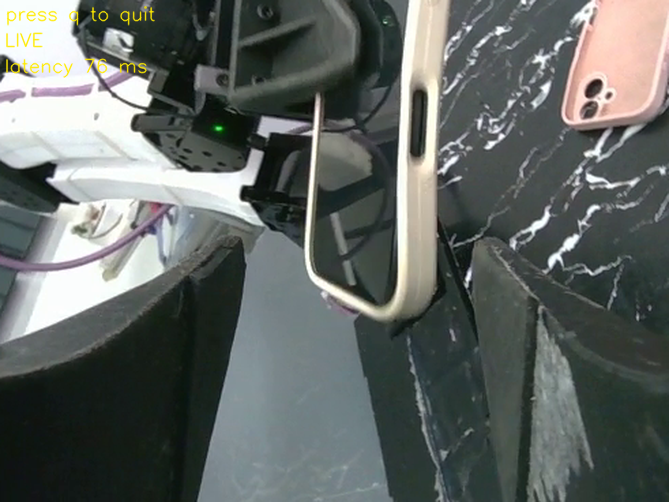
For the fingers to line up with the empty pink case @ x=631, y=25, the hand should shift 0.19 m to the right.
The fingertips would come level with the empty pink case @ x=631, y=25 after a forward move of 0.27 m.
